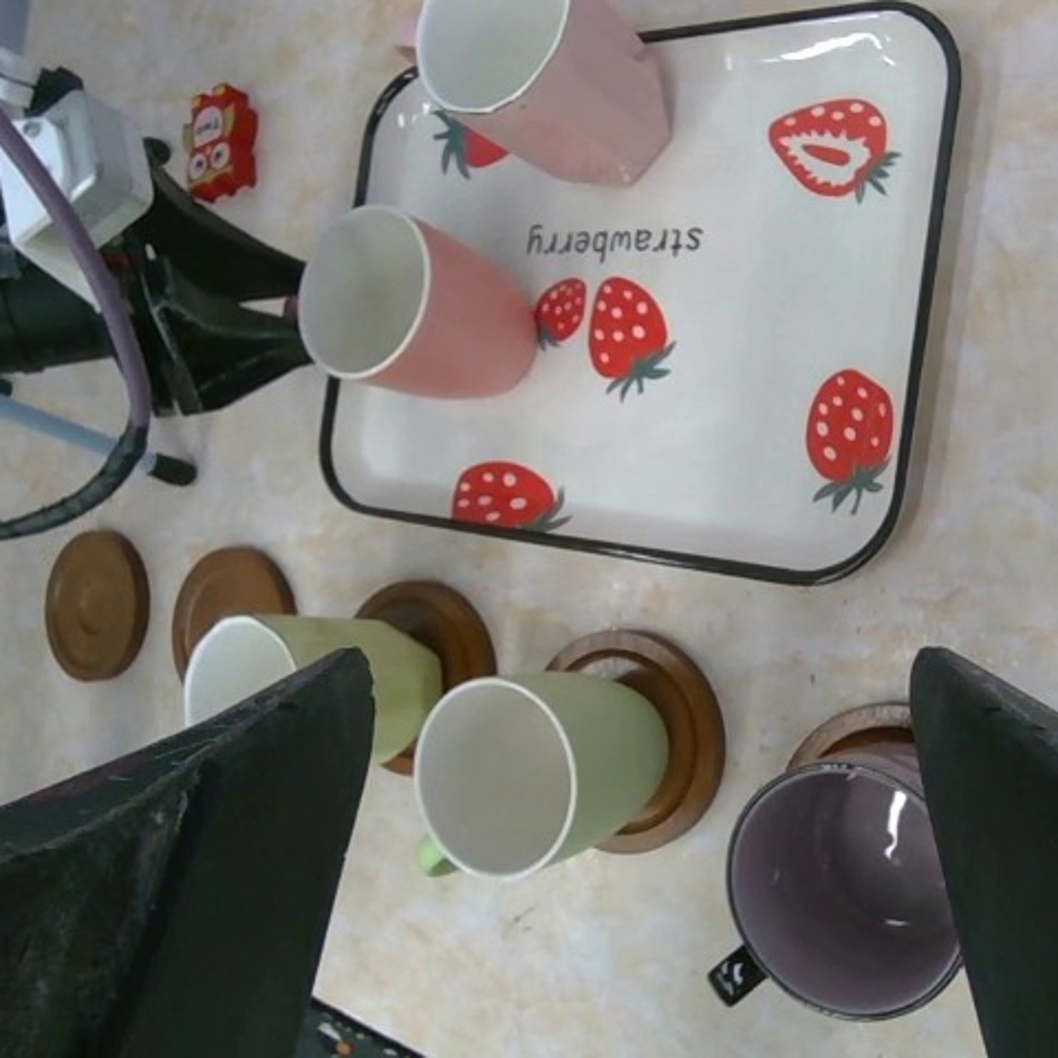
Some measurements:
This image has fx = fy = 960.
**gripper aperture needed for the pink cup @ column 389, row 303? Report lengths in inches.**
approx. 3.0 in

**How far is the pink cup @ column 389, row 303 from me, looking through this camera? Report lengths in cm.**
approx. 47.9 cm

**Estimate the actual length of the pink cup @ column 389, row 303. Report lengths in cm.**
approx. 12.0 cm

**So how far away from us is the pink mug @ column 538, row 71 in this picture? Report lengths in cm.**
approx. 38.5 cm

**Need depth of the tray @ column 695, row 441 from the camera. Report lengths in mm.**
approx. 474 mm

